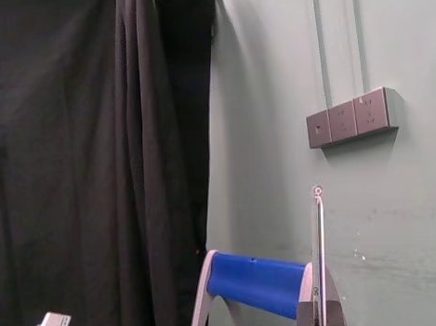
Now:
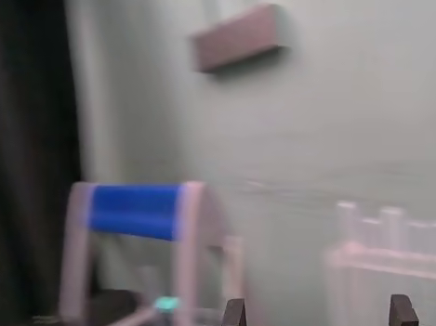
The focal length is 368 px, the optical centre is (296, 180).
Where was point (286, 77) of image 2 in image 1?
[398, 156]
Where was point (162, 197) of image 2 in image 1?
[284, 274]
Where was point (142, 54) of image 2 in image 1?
[262, 131]
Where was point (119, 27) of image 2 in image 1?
[244, 108]
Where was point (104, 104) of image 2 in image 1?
[225, 173]
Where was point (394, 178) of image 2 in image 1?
out of view
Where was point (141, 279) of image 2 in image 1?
out of view
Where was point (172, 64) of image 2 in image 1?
[288, 141]
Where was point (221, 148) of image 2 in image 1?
[329, 220]
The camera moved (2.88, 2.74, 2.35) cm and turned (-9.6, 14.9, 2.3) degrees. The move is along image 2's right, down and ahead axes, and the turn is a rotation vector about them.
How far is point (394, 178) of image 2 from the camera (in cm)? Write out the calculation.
In image 1: out of view, so can't triangulate
Depth ≈ 68.7 cm
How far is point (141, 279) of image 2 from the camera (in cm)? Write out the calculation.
In image 1: out of view, so can't triangulate
Depth ≈ 66.6 cm
